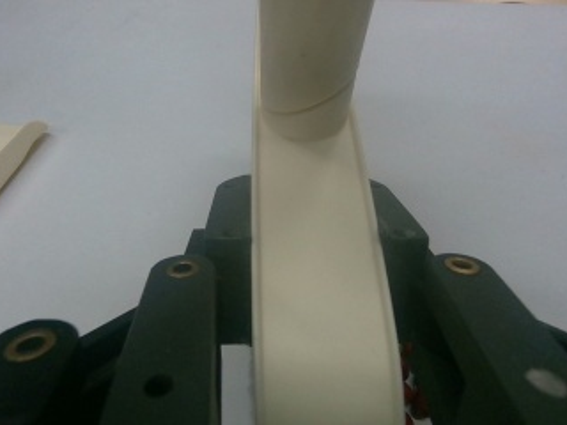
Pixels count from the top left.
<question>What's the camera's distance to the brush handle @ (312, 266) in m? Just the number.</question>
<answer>0.075</answer>
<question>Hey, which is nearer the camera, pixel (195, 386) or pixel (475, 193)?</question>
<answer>pixel (195, 386)</answer>
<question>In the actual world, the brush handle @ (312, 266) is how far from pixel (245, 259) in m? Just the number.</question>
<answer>0.014</answer>
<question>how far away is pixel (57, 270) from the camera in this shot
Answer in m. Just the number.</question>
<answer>0.184</answer>
